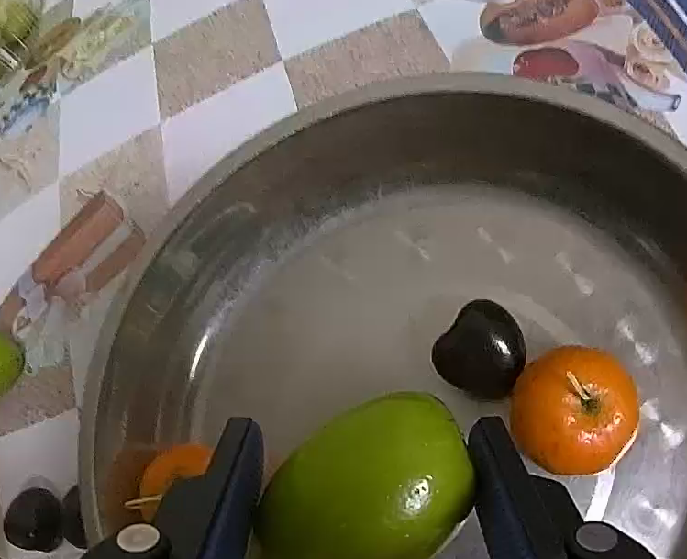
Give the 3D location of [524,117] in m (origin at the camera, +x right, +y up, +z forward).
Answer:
(0.058, 0.052, 0.169)

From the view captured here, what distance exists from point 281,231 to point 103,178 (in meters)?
0.11

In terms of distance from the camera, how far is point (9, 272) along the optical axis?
0.26 m

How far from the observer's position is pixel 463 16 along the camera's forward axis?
8.73 inches

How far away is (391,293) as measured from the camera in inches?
7.51

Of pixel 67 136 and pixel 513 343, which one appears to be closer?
pixel 513 343

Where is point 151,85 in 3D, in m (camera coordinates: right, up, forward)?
(-0.099, 0.100, 0.266)

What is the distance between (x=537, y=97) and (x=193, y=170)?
14.7 cm

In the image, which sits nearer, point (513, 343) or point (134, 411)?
point (513, 343)

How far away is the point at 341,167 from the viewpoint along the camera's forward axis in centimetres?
19.5

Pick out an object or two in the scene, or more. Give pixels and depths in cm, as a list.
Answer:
- large green oval fruit (363, 502): 9.4 cm
- stalk (587, 399): 13.3 cm
- dark round fruit (478, 346): 15.5 cm
- wide steel bowl (271, 208): 19.8 cm

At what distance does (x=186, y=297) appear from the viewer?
198 mm

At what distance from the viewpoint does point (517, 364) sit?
0.15 m

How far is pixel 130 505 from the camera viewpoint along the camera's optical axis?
0.560ft

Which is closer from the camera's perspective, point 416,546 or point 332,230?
point 416,546

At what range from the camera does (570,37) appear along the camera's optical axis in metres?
0.20

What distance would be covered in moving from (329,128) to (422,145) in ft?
0.10

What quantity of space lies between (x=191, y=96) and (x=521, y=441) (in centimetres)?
21.0
